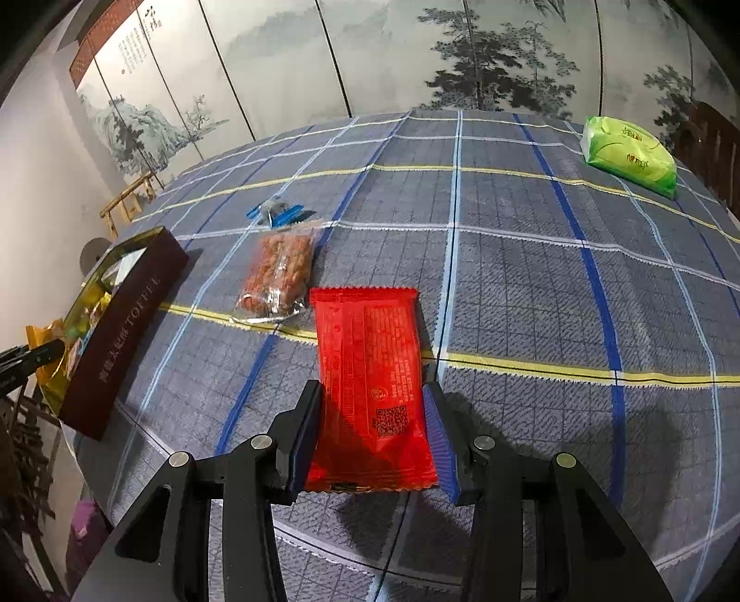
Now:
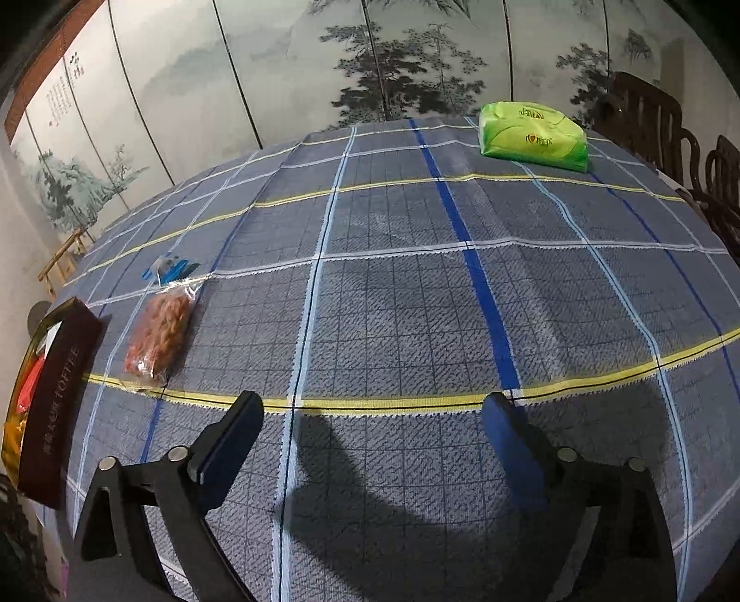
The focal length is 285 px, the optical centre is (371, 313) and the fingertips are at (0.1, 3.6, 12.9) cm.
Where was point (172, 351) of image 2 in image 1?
[301, 284]
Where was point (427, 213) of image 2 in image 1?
[546, 207]
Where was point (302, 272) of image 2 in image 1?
[438, 237]
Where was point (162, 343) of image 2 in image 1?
[290, 275]
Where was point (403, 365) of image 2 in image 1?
[537, 335]
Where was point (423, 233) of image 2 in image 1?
[546, 224]
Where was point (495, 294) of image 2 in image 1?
[606, 290]
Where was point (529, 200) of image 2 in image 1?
[628, 215]
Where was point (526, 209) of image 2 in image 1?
[626, 223]
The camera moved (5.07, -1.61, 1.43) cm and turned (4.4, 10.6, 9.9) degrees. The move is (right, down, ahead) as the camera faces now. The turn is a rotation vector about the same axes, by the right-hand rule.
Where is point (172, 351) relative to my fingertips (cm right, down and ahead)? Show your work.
Same point in image 1: (301, 284)
Lens distortion: too large to triangulate
Depth by eye ≈ 15.5 cm
Right of the camera ≈ -13.3 cm
Down from the camera ≈ 2.5 cm
Offset = (right, down, depth) - fingertips = (-13.3, 2.5, 15.5) - (0.1, 3.6, 12.9) = (-13.4, -1.1, 2.6) cm
Would closing now pinch that exact spot? no
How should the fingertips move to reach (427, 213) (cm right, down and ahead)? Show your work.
Same point in image 1: (546, 207)
Lens distortion: too large to triangulate
Depth by eye ≈ 21.7 cm
Right of the camera ≈ 4.5 cm
Down from the camera ≈ -8.1 cm
Offset = (right, down, depth) - fingertips = (4.5, -8.1, 21.7) - (0.1, 3.6, 12.9) = (4.4, -11.7, 8.8) cm
Would closing now pinch that exact spot? no
